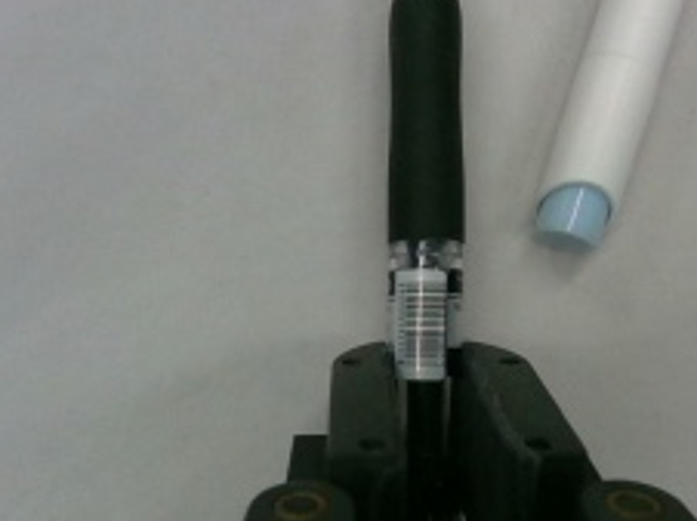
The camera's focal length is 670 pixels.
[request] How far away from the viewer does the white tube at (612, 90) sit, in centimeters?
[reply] 10.2cm
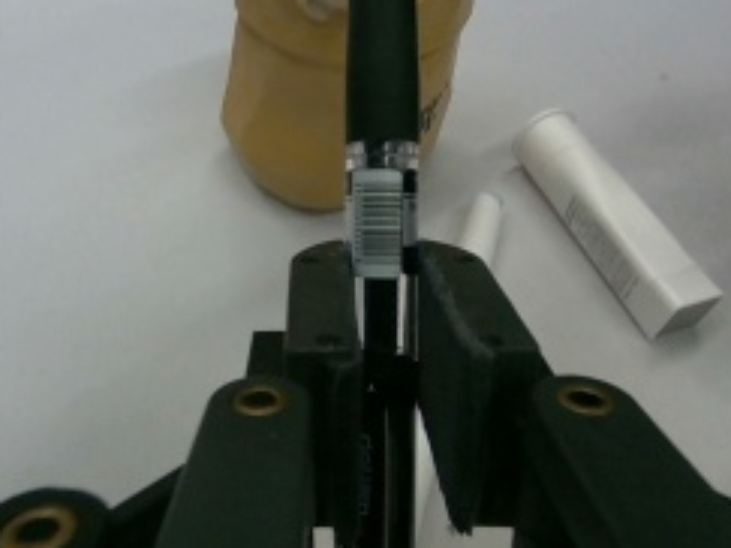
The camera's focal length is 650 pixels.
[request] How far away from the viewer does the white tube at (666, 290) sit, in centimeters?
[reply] 19.8cm
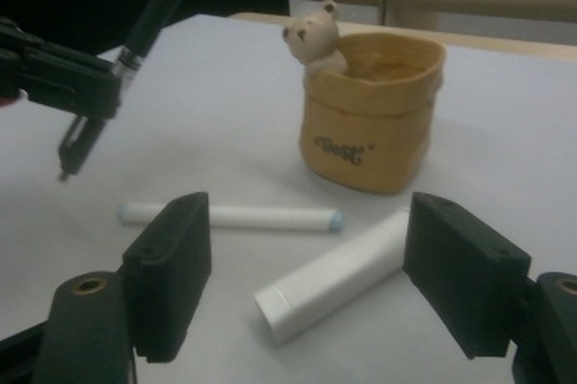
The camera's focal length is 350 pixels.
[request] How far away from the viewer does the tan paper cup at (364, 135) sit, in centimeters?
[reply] 19.2cm
